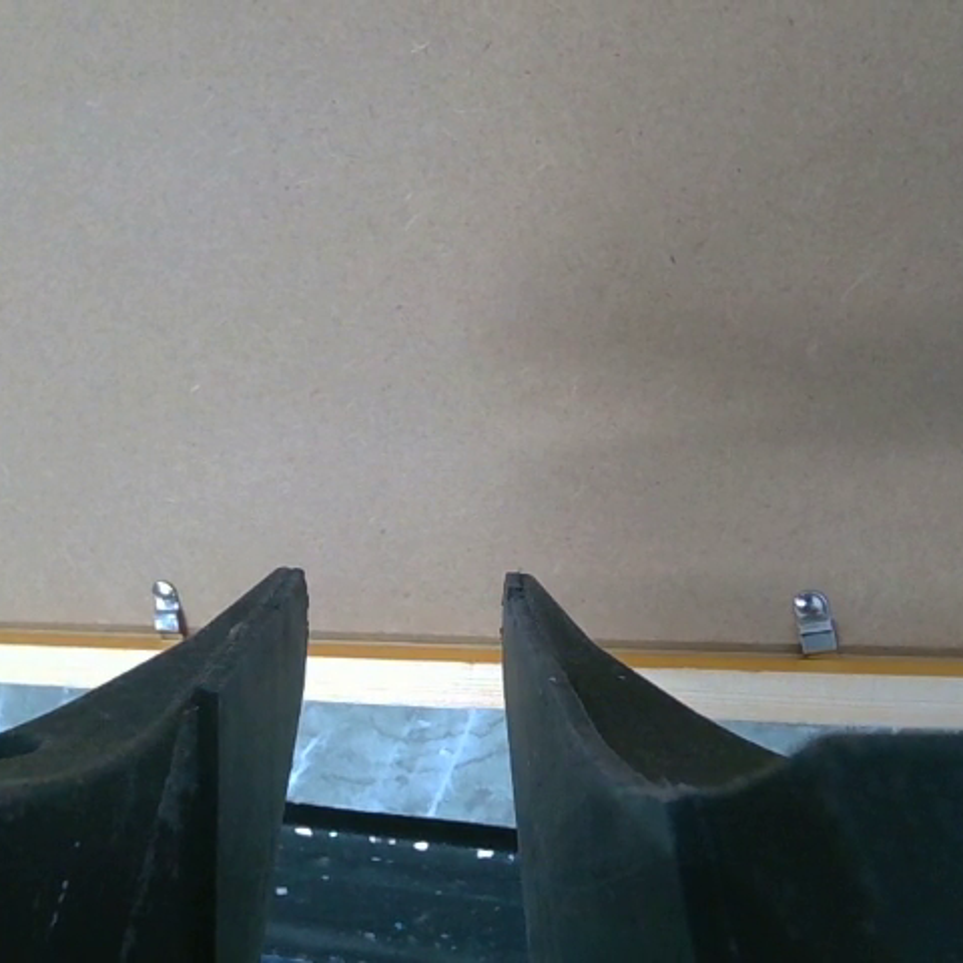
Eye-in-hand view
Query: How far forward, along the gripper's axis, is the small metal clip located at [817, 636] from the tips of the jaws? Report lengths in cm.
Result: 3.0 cm.
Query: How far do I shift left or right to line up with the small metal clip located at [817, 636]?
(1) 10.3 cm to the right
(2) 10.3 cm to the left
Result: (1) 10.3 cm to the right
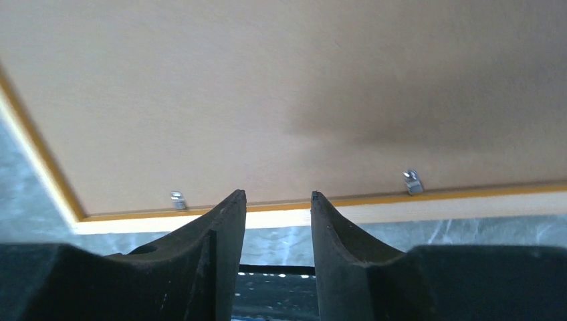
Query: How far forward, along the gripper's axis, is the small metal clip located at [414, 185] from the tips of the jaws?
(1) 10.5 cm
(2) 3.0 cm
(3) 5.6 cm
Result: (2) 3.0 cm
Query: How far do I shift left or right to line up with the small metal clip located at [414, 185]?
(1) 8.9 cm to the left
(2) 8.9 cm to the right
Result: (2) 8.9 cm to the right
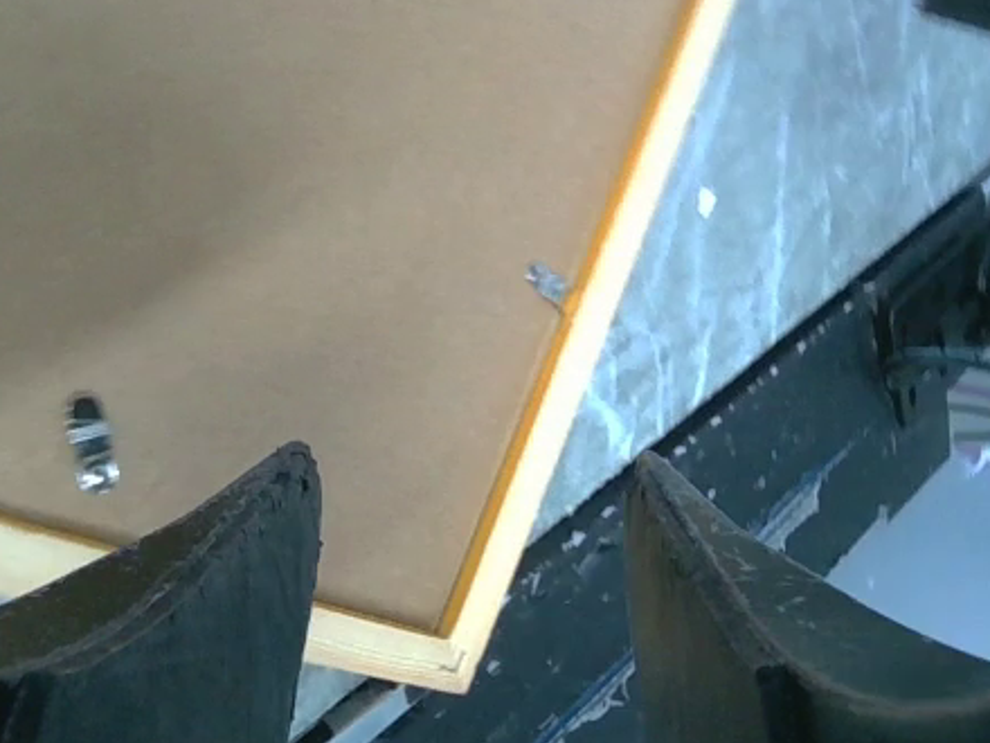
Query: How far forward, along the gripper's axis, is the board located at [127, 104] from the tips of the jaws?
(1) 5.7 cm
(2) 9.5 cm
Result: (2) 9.5 cm
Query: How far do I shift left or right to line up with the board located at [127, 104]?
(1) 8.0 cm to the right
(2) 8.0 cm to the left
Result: (2) 8.0 cm to the left
